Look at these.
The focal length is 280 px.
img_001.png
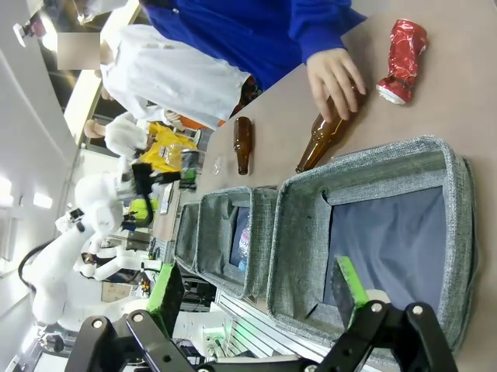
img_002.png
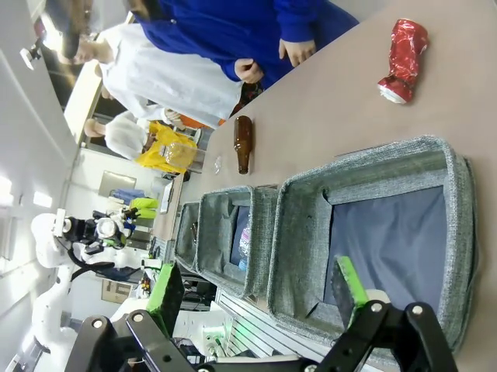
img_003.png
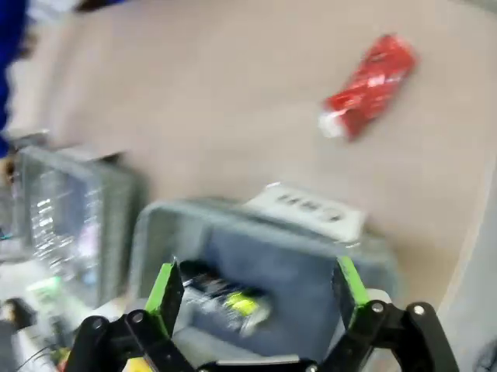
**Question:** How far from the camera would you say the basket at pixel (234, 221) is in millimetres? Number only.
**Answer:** 264

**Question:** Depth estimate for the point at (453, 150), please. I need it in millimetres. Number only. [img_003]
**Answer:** 253

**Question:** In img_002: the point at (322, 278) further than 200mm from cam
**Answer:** yes

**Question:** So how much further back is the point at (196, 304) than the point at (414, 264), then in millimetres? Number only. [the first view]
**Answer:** 2167

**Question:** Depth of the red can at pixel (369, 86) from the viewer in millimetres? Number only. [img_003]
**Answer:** 258

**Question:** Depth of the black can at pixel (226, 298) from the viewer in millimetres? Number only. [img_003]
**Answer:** 309

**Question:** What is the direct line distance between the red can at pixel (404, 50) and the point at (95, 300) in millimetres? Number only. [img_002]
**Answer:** 5358

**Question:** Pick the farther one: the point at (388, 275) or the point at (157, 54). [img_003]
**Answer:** point at (157, 54)

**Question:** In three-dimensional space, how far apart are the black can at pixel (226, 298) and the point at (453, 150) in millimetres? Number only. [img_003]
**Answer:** 311

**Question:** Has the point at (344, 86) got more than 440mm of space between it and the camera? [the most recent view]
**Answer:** no

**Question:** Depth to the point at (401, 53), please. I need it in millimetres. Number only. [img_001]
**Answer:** 321

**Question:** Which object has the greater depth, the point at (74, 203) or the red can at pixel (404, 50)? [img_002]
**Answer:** point at (74, 203)

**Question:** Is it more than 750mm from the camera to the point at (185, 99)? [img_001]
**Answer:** yes

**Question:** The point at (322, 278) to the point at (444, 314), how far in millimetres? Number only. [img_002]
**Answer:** 252

